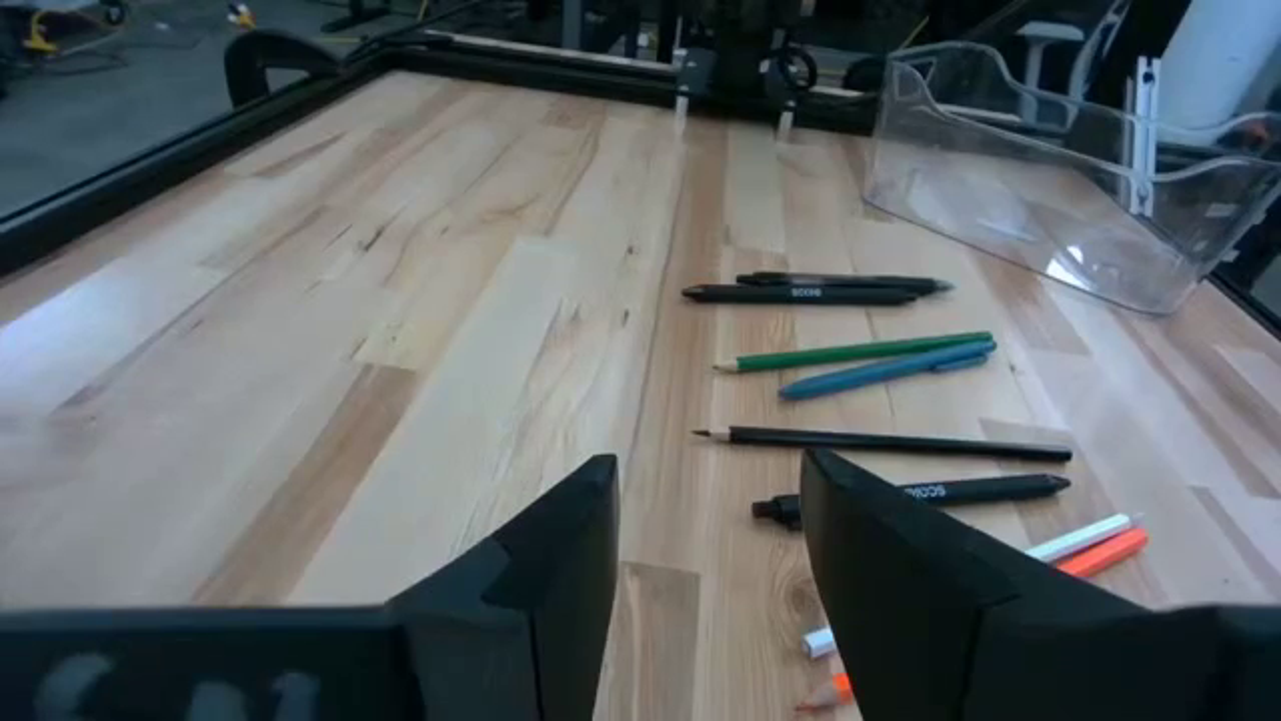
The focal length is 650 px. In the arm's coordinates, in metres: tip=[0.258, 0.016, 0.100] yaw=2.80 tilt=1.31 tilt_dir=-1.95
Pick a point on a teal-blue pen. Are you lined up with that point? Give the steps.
Teal-blue pen: pixel (963, 357)
Going straight down, the gripper lands: below the image
Gap right in the image ≈ 0.179 m
Gap up in the image ≈ 0.215 m
Image right, in the arm's axes = (cos(yaw), sin(yaw)) = (cos(2.80), sin(2.80)) = (-0.942, 0.335)
Image up, in the arm's axes = (-sin(yaw), cos(yaw)) = (-0.335, -0.942)
Move = gap right × image right + gap up × image up = 0.179 × (-0.942, 0.335) + 0.215 × (-0.335, -0.942) = (-0.241, -0.143) m
New position = tip + move = (0.258, 0.016) + (-0.241, -0.143) = (0.017, -0.127) m
Length of the move = √((-0.241)² + (-0.143)²) = 0.280 m
Lined up (within 0.02 m)? 0.280 ≥ 0.02, so no
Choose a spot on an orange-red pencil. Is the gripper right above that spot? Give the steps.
Orange-red pencil: pixel (1101, 557)
Going straight down, the gripper lands: below the image
Gap right in the image ≈ 0.182 m
Gap up in the image ≈ 0.083 m
Image right, in the arm's axes = (cos(yaw), sin(yaw)) = (cos(2.80), sin(2.80)) = (-0.942, 0.335)
Image up, in the arm's axes = (-sin(yaw), cos(yaw)) = (-0.335, -0.942)
Move = gap right × image right + gap up × image up = 0.182 × (-0.942, 0.335) + 0.083 × (-0.335, -0.942) = (-0.199, -0.017) m
New position = tip + move = (0.258, 0.016) + (-0.199, -0.017) = (0.059, -0.001) m
Length of the move = √((-0.199)² + (-0.017)²) = 0.200 m
Lined up (within 0.02 m)? 0.200 ≥ 0.02, so no
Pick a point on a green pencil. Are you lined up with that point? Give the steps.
Green pencil: pixel (767, 361)
Going straight down, the gripper lands: below the image
Gap right in the image ≈ 0.065 m
Gap up in the image ≈ 0.194 m
Image right, in the arm's axes = (cos(yaw), sin(yaw)) = (cos(2.80), sin(2.80)) = (-0.942, 0.335)
Image up, in the arm's axes = (-sin(yaw), cos(yaw)) = (-0.335, -0.942)
Move = gap right × image right + gap up × image up = 0.065 × (-0.942, 0.335) + 0.194 × (-0.335, -0.942) = (-0.126, -0.161) m
New position = tip + move = (0.258, 0.016) + (-0.126, -0.161) = (0.132, -0.145) m
Length of the move = √((-0.126)² + (-0.161)²) = 0.204 m
Lined up (within 0.02 m)? 0.204 ≥ 0.02, so no
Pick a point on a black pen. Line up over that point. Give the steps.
Black pen: pixel (705, 293)
Going straight down, the gripper lands: below the image
Gap right in the image ≈ 0.037 m
Gap up in the image ≈ 0.255 m
Image right, in the arm's axes = (cos(yaw), sin(yaw)) = (cos(2.80), sin(2.80)) = (-0.942, 0.335)
Image up, in the arm's axes = (-sin(yaw), cos(yaw)) = (-0.335, -0.942)
Move = gap right × image right + gap up × image up = 0.037 × (-0.942, 0.335) + 0.255 × (-0.335, -0.942) = (-0.120, -0.228) m
New position = tip + move = (0.258, 0.016) + (-0.120, -0.228) = (0.138, -0.212) m
Length of the move = √((-0.120)² + (-0.228)²) = 0.258 m
Lined up before the move (within 0.02 m)? 0.258 ≥ 0.02, so no
